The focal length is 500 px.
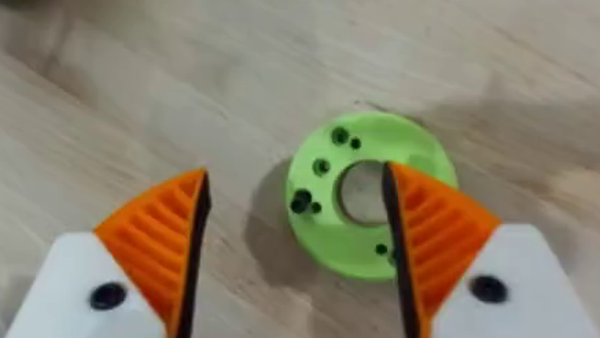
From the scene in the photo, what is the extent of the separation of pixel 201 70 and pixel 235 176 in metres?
0.068

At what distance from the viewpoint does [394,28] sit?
280 millimetres

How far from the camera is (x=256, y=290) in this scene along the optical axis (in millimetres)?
295

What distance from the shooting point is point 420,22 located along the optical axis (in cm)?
27.7

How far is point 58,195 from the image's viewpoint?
0.322m

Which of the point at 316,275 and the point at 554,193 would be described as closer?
the point at 554,193

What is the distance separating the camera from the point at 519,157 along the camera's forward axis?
0.267m

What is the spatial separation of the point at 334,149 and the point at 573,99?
12.5cm

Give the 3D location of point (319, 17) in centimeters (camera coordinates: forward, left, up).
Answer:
(28.9, -1.1, 8.8)

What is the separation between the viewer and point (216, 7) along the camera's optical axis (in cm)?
30.2

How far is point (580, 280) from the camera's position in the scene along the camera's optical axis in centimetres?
26.2

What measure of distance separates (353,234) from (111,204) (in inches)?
6.12

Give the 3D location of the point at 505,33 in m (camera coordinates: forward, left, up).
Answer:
(0.268, -0.109, 0.072)

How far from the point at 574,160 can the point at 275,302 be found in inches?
7.00

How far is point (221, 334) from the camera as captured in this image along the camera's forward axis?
0.979ft

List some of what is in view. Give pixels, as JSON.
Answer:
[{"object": "green ring", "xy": [367, 208]}]

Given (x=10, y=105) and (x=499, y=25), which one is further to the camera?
(x=10, y=105)
